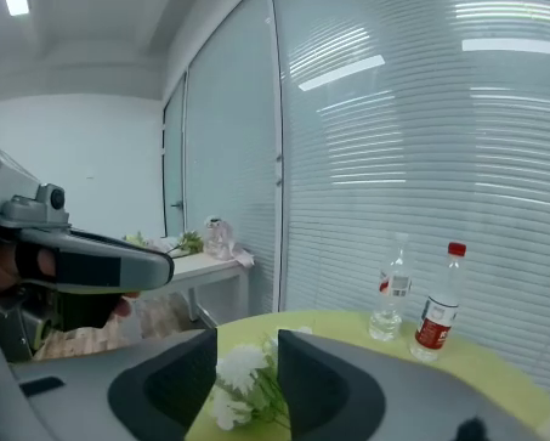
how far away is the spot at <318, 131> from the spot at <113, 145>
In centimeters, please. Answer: Straight line: 249.4 cm.
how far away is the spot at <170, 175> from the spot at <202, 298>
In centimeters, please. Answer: Straight line: 137.8 cm.
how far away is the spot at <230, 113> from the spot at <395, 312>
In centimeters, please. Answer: Straight line: 112.7 cm.
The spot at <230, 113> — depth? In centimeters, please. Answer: The depth is 95.0 cm.
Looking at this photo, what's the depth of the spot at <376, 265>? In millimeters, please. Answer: 516 mm or so.
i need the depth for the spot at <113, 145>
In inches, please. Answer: Close to 67.1 in.
